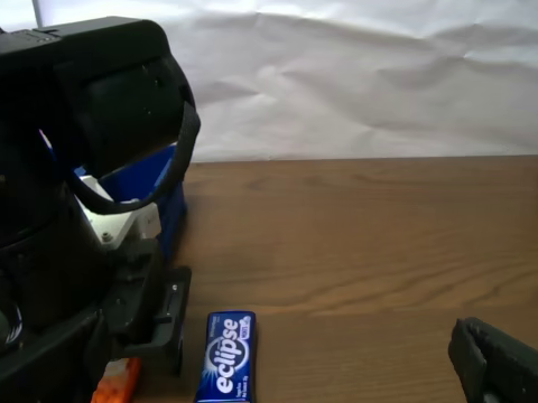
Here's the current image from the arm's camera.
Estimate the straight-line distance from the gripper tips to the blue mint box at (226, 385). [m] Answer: 0.172 metres
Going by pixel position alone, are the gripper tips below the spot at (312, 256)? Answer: yes
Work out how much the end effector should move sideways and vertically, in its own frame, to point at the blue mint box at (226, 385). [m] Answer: left: 0.039 metres, then down: 0.146 metres
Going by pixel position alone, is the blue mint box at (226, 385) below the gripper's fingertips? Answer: yes
